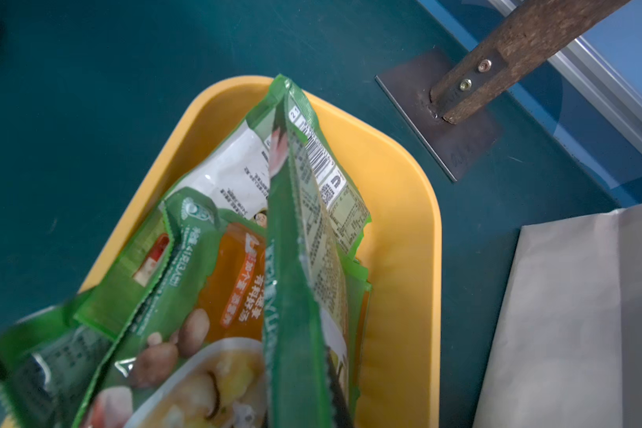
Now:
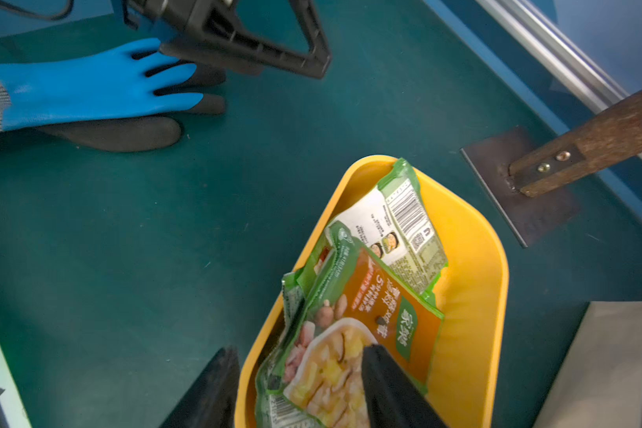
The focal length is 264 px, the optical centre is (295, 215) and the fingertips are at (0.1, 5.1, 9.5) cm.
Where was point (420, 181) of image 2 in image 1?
[316, 109]
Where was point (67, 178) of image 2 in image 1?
out of view
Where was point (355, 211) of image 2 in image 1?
[215, 168]
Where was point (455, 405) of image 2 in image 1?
[393, 408]
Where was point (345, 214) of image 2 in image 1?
[197, 174]
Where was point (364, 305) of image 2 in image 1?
[248, 310]
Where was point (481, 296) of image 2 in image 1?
[413, 252]
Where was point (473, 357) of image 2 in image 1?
[410, 336]
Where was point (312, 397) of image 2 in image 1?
out of view
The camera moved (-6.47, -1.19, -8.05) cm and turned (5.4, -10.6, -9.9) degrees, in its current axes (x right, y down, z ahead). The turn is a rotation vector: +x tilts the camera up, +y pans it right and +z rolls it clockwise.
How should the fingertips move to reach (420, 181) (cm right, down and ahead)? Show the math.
Same point in image 1: (316, 109)
Lens distortion: small
Corrected for the turn = (316, 109) rotated by (-5.4, 10.6, 9.9) degrees = (381, 143)
Parallax in x = 381 - 420 = -39 px
Pixels from centre = 381 - 295 = 86 px
Depth = (focal length · move right - pixels from centre · move ahead) / parallax = (264 · (-6.47) - 86 · (-8.05)) / (-39) = (-1708.08 - (-692.3)) / (-39) = -1015.78 / (-39) = 26.0 cm
Right of the camera ≈ 12.3 cm
Down from the camera ≈ -3.2 cm
Offset = (right, down, depth) - fingertips = (12.3, -3.2, 26.0) - (0.1, 5.1, 9.5) = (12.2, -8.3, 16.5) cm
Would closing now pinch that exact spot? no
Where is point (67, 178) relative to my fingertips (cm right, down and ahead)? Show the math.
Same point in image 1: out of view, so can't triangulate
Estimated depth ≈ 24.1 cm
Right of the camera ≈ -20.9 cm
Down from the camera ≈ -3.1 cm
Offset = (right, down, depth) - fingertips = (-20.9, -3.1, 24.1) - (0.1, 5.1, 9.5) = (-21.0, -8.2, 14.6) cm
Would closing now pinch that exact spot? no
